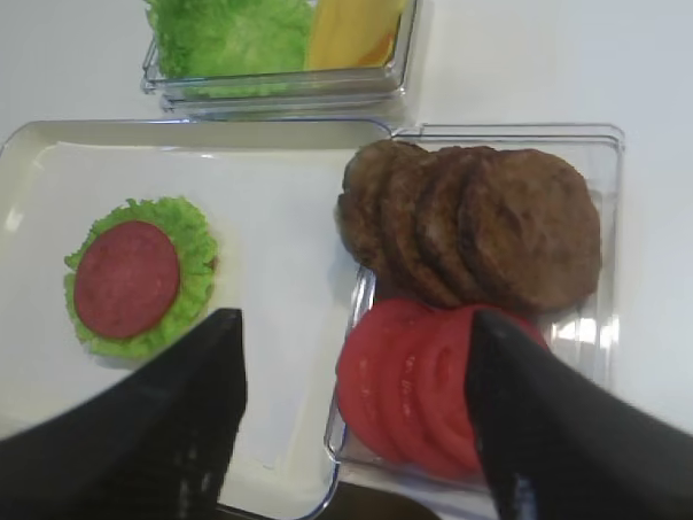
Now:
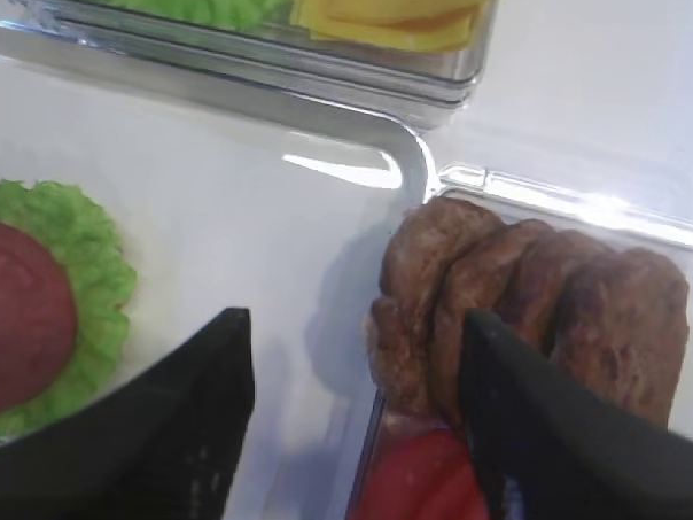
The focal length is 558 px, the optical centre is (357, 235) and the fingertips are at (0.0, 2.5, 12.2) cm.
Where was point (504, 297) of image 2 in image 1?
[427, 187]
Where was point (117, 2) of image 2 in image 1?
[200, 75]
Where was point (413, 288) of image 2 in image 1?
[360, 181]
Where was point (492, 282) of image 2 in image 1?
[417, 176]
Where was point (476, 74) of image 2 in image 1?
[397, 66]
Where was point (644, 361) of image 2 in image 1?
[551, 227]
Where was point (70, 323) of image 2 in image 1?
[176, 277]
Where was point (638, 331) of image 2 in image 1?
[536, 202]
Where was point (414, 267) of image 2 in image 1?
[361, 169]
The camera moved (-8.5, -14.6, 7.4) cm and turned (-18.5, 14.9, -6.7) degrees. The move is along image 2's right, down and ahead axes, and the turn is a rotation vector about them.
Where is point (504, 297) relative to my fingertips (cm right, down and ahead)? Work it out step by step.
Same point in image 1: (427, 187)
Lens distortion: small
Corrected for the turn = (427, 187) rotated by (18.5, -14.9, 6.7) degrees = (297, -7)
Disparity in y = -7 - 297 = -304 px
Pixels from centre = -7 - 235 = -242 px
Depth = (focal length * move down - pixels from centre * move ahead) / disparity = (558 * (-14.6) - (-242) * 7.4) / (-304) = (-8146.8 - (-1790.8)) / (-304) = -6356 / (-304) = 20.9 cm
Right of the camera = (x - centre x) * depth / focal length = (504 - 357) * 20.9 / 558 = 5.5 cm
Down from the camera = (y - centre y) * depth / focal length = (297 - 235) * 20.9 / 558 = 2.3 cm
From the fingertips = (right, down, depth) - fingertips = (5.5, 2.3, 20.9) - (0.0, 2.5, 12.2) = (5.5, -0.2, 8.7) cm
Between the fingers? no
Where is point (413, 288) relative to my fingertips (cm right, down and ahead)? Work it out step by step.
Same point in image 1: (360, 181)
Lens distortion: small
Corrected for the turn = (360, 181) rotated by (18.5, -14.9, 6.7) degrees = (223, -28)
Disparity in y = -28 - 288 = -316 px
Pixels from centre = -28 - 235 = -263 px
Depth = (focal length * move down - pixels from centre * move ahead) / disparity = (558 * (-14.6) - (-263) * 7.4) / (-316) = (-8146.8 - (-1946.2)) / (-316) = -6200.6 / (-316) = 19.6 cm
Right of the camera = (x - centre x) * depth / focal length = (413 - 357) * 19.6 / 558 = 2.0 cm
Down from the camera = (y - centre y) * depth / focal length = (288 - 235) * 19.6 / 558 = 1.9 cm
From the fingertips = (right, down, depth) - fingertips = (2.0, 1.9, 19.6) - (0.0, 2.5, 12.2) = (2.0, -0.6, 7.4) cm
Between the fingers? no
